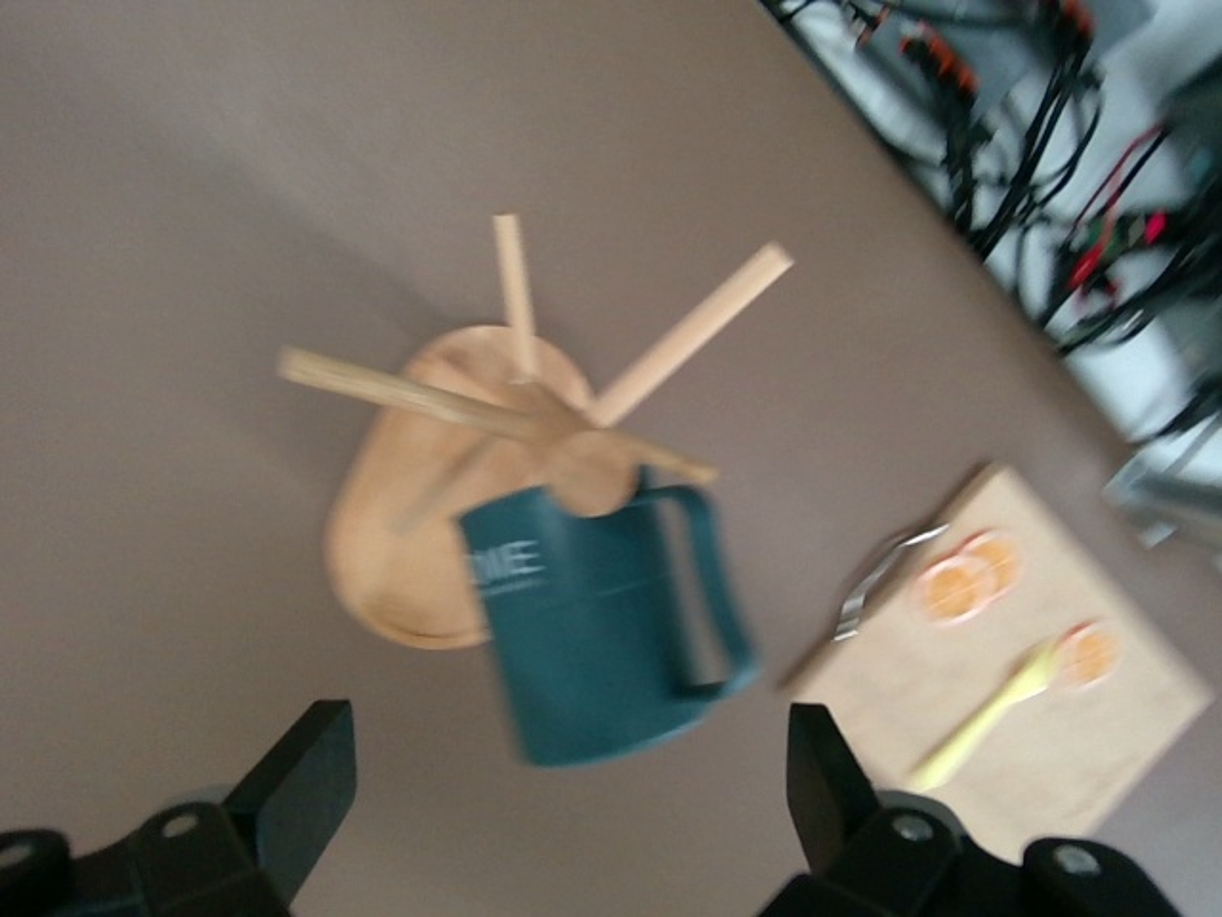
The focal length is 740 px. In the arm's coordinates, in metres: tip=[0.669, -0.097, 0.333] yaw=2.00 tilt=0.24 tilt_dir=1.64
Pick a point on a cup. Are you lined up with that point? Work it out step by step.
Cup: pixel (579, 593)
Going straight down, the gripper lands at: (525, 602)
Error right in the image ≈ 0.019 m
Error up in the image ≈ 0.005 m
Image right, in the arm's axes = (cos(yaw), sin(yaw)) = (cos(2.00), sin(2.00)) = (-0.416, 0.909)
Image up, in the arm's axes = (-sin(yaw), cos(yaw)) = (-0.909, -0.416)
Move = error right · image right + error up · image up = 0.019 · (-0.416, 0.909) + 0.005 · (-0.909, -0.416) = (-0.012, 0.015) m
Goal = tip + move = (0.669, -0.097) + (-0.012, 0.015) = (0.657, -0.082) m
Distance to move = √((-0.012)² + 0.015²) = 0.019 m
Lined up (within 0.02 m)? 0.019 < 0.02, so yes
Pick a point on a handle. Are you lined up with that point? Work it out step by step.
Handle: pixel (680, 495)
Going straight down, the gripper lands at: (525, 602)
Error right in the image ≈ 0.056 m
Error up in the image ≈ 0.035 m
Image right, in the arm's axes = (cos(yaw), sin(yaw)) = (cos(2.00), sin(2.00)) = (-0.416, 0.909)
Image up, in the arm's axes = (-sin(yaw), cos(yaw)) = (-0.909, -0.416)
Move = error right · image right + error up · image up = 0.056 · (-0.416, 0.909) + 0.035 · (-0.909, -0.416) = (-0.055, 0.036) m
Goal = tip + move = (0.669, -0.097) + (-0.055, 0.036) = (0.614, -0.061) m
Distance to move = √((-0.055)² + 0.036²) = 0.066 m
Lined up (within 0.02 m)? 0.066 ≥ 0.02, so no
